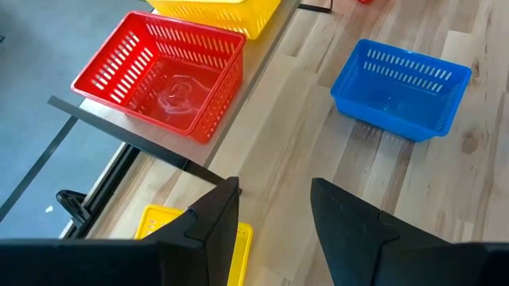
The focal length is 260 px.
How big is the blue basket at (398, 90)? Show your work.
True size ≈ 15.5 cm
Edge pixels: (344, 66), (455, 110)
Size in pixels = √((455 - 344)² + (110 - 66)²) = 119 px
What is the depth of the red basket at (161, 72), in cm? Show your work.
True size ≈ 15.3 cm
Edge pixels: (104, 43), (235, 93)
Size in pixels = √((235 - 104)² + (93 - 43)²) = 140 px
Distance = focal length · true size / size in pixels = 260 · 15.3 / 140 = 28.4 cm
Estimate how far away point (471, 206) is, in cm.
33.1
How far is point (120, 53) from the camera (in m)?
0.292
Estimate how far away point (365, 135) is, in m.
0.394
